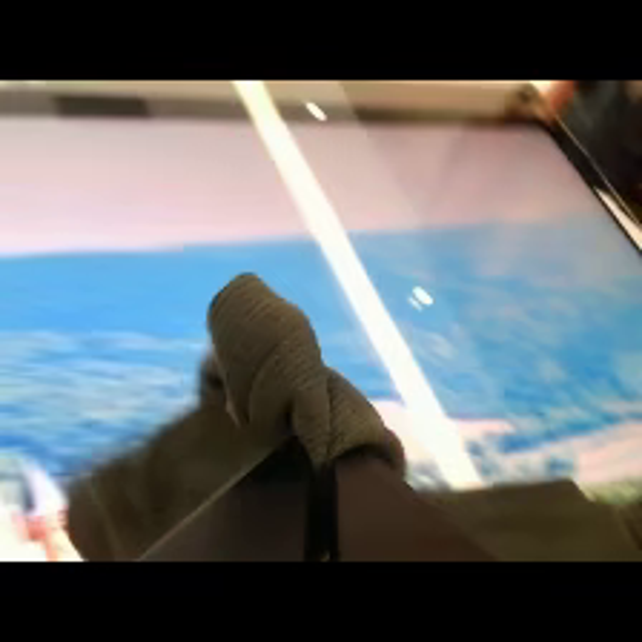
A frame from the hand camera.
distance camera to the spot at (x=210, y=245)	680 millimeters
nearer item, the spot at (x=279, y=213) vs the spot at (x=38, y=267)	The spot at (x=38, y=267)
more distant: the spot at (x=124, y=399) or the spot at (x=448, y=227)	The spot at (x=448, y=227)
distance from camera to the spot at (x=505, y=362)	743 millimeters
